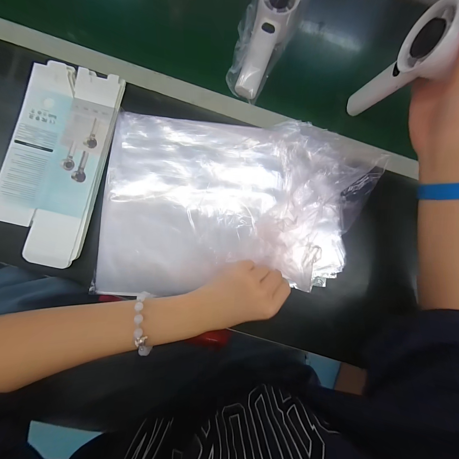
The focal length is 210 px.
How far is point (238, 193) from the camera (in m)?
0.274
